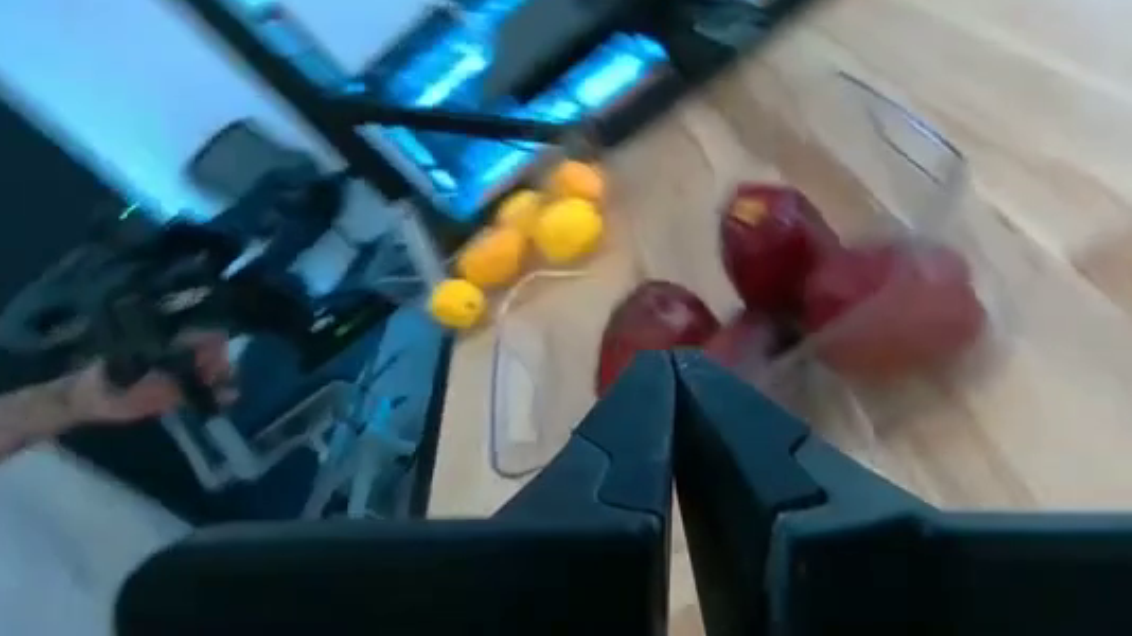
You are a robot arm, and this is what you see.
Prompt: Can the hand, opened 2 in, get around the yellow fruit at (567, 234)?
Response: No.

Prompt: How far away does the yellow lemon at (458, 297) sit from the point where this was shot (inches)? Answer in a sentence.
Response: Its depth is about 26.6 in.

